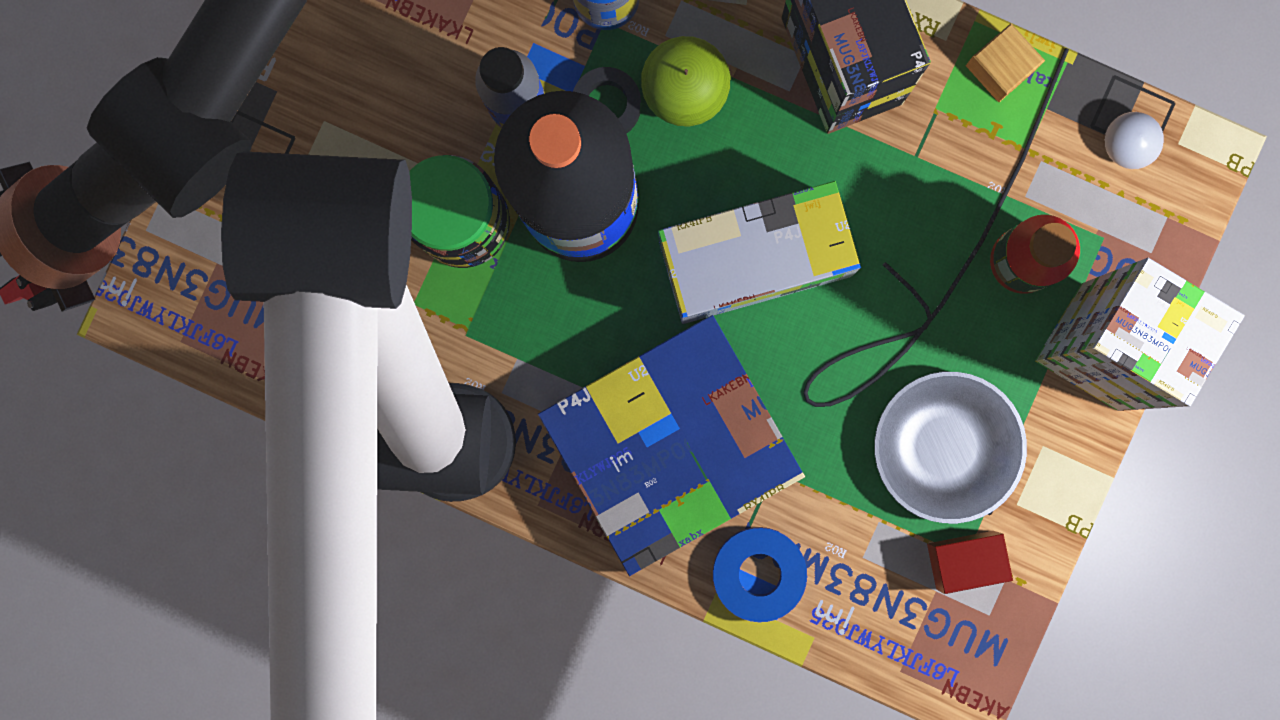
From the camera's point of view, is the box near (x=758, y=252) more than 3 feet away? Yes
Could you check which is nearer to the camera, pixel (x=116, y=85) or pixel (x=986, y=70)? Pixel (x=116, y=85)
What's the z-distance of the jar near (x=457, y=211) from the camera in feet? About 4 feet
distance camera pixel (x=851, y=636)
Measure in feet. About 5 feet
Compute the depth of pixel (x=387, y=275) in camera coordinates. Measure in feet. About 3 feet
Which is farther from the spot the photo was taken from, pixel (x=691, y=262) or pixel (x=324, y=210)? Pixel (x=691, y=262)
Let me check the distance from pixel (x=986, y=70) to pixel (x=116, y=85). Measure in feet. About 2 feet
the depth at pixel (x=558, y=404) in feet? About 4 feet
